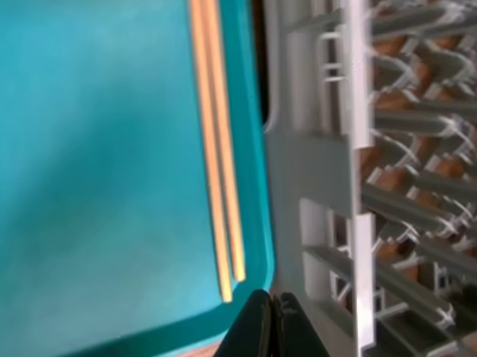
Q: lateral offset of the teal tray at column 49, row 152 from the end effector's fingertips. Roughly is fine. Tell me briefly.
Something like 5 inches to the left.
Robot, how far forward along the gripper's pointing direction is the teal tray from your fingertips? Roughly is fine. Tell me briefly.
5 inches forward.
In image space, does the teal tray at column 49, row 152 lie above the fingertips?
Yes.
